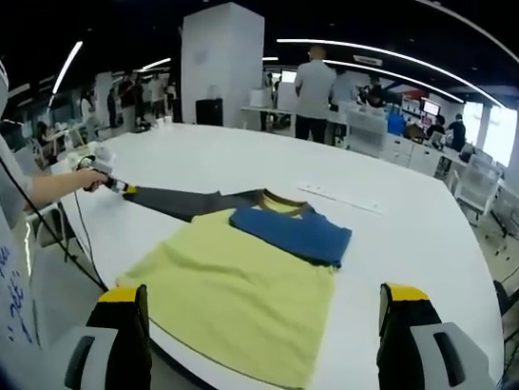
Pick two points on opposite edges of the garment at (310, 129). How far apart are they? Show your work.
Physical span ~ 32.9 cm
Edges: (295, 127), (325, 131)
Span in the image = sqrt((325 - 295)**2 + (131 - 127)**2) = 30 px
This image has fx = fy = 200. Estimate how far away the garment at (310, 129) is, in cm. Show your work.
Distance from the camera = focal length * physical span / span in the image = 200 * 32.9 / 30 = 219.3 cm
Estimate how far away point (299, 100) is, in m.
1.95
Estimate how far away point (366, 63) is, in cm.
435.9
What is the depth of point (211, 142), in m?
1.07
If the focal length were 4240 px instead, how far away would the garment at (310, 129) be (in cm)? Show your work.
Distance from the camera = focal length * physical span / span in the image = 4240 * 32.9 / 30 = 4649.9 cm
